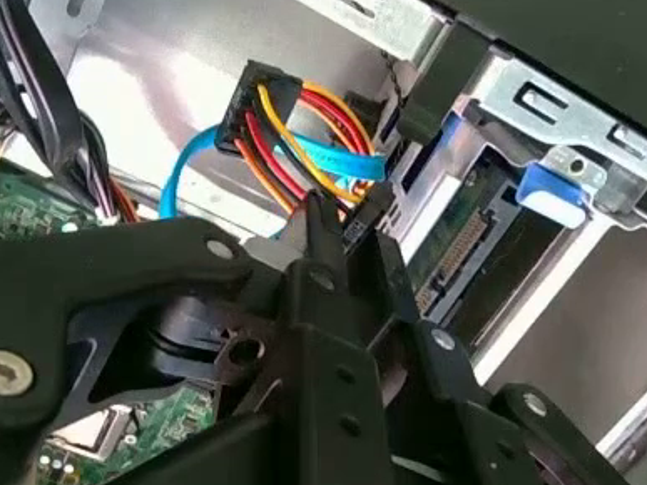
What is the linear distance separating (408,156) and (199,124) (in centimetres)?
13.0

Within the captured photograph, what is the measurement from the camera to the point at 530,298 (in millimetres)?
185

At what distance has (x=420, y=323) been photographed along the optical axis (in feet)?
0.419

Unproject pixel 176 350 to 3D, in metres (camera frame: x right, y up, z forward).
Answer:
(-0.024, -0.017, 0.105)

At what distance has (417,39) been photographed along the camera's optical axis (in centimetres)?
14.2

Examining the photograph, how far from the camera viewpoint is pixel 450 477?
0.092 m

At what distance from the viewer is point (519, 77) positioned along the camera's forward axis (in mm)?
145

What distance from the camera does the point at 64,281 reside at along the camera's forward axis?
86 mm

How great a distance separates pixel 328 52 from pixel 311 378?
24.2 centimetres

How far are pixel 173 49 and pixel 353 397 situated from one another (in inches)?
9.80

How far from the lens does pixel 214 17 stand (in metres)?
0.296

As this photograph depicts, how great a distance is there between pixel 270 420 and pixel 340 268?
4.8 cm

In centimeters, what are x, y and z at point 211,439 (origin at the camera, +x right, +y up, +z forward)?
(-1.4, -2.4, 7.9)

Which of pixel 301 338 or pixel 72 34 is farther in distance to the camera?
pixel 72 34

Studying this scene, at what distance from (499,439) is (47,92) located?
15.3 cm

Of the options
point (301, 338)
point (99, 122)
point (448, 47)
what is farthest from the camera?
point (99, 122)

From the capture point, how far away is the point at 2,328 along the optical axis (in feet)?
0.240

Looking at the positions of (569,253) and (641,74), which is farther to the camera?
(569,253)

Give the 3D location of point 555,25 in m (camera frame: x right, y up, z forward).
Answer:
(0.047, 0.043, 0.138)

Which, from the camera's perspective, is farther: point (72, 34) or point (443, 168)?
point (72, 34)

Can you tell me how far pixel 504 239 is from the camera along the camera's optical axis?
179 millimetres

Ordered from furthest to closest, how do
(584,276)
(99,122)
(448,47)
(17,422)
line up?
1. (99,122)
2. (584,276)
3. (448,47)
4. (17,422)
